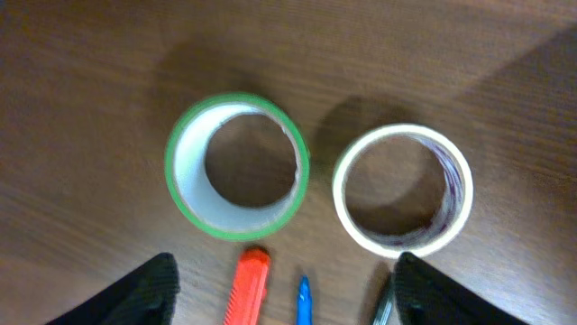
Check whether the blue pen lies right of the TCP. Yes or no?
=> yes
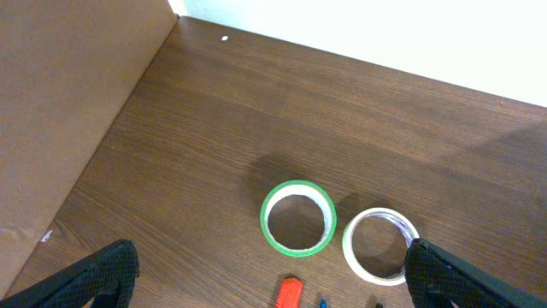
Check whether the white tape roll @ x=379, y=212 lies right of the TCP. Yes or no?
=> yes
